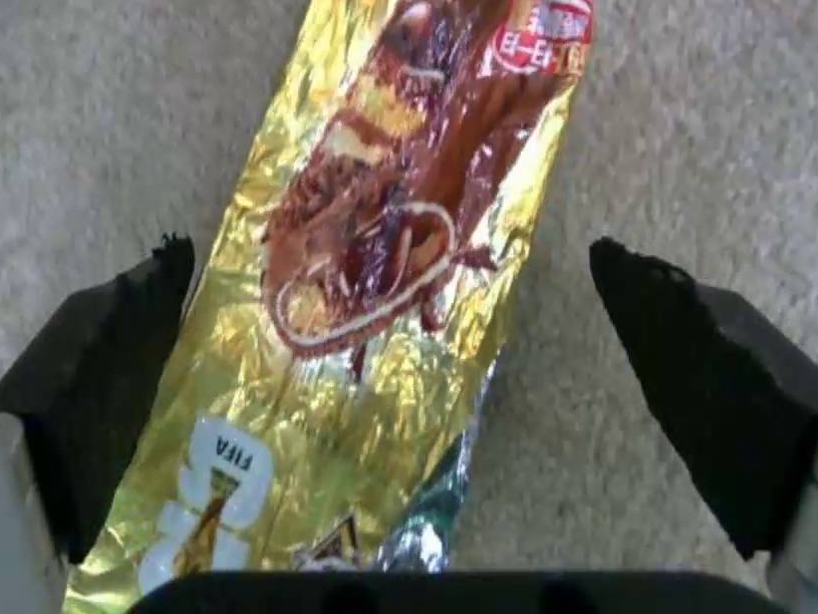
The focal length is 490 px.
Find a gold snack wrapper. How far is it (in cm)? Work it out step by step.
Pixel: (305, 443)
Edge pixels: (227, 209), (509, 325)
Apparent size = √((509 - 227)² + (325 - 209)²) = 305 px
Actual size ≈ 7.0 cm
Distance from the camera = focal length · actual size / apparent size = 490 · 7.0 / 305 = 11.2 cm
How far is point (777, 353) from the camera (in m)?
0.078
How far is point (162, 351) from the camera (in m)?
0.107
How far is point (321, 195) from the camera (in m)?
0.116
